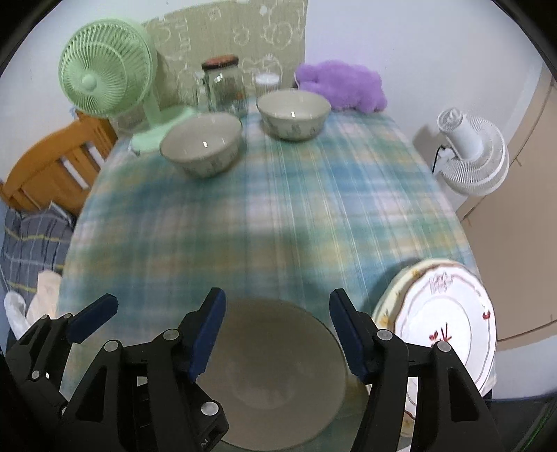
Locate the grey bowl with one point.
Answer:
(278, 375)

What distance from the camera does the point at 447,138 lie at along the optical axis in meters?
0.411

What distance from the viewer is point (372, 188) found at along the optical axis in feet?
1.004

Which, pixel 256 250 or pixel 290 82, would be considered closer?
pixel 256 250

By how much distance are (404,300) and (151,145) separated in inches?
19.78

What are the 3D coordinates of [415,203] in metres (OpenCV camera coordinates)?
(0.225, -0.056, 0.292)

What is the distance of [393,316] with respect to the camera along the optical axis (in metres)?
0.170

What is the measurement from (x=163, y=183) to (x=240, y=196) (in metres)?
0.145

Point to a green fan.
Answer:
(104,78)

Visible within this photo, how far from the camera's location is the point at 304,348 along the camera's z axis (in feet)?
0.448

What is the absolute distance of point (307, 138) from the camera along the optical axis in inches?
14.42

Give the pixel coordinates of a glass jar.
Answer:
[222,85]

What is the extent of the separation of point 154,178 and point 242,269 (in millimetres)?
242

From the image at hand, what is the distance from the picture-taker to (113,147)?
395 mm

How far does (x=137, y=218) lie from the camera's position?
0.285m

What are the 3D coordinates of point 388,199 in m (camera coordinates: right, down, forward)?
(0.173, -0.060, 0.296)

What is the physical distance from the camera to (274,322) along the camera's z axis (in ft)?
0.485

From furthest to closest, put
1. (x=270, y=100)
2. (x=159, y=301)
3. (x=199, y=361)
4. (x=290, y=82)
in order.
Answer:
(x=290, y=82) → (x=270, y=100) → (x=159, y=301) → (x=199, y=361)

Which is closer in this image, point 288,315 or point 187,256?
point 288,315

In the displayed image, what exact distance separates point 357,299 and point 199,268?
19.1cm
